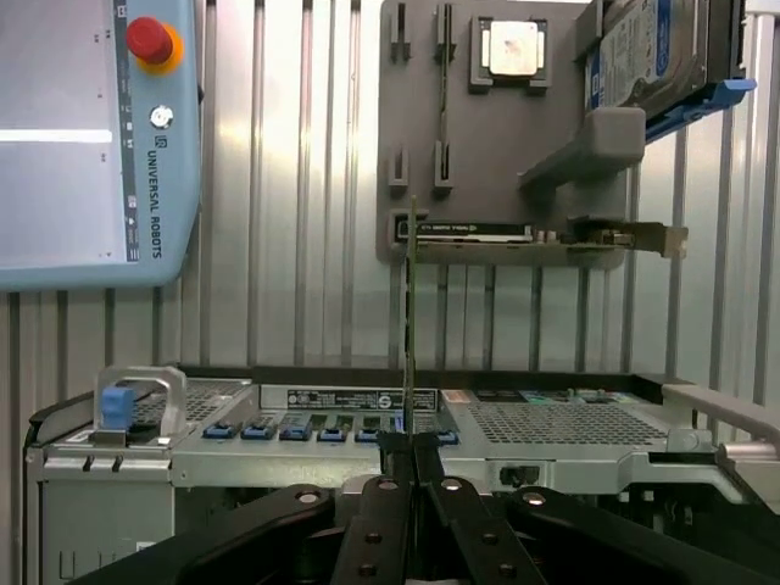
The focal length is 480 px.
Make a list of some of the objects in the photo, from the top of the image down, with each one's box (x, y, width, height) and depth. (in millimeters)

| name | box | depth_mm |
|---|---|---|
| hard disk drive | [585, 0, 169, 140] | 268 |
| gray plastic component holder | [575, 0, 37, 60] | 364 |
| gray plastic component holder | [390, 4, 22, 58] | 377 |
| gray plastic component holder | [469, 16, 84, 79] | 380 |
| gray plastic component holder | [519, 107, 127, 86] | 258 |
| gray plastic component holder | [388, 149, 22, 47] | 380 |
| gray plastic component holder | [417, 243, 208, 28] | 377 |
| metal server chassis | [26, 368, 754, 217] | 237 |

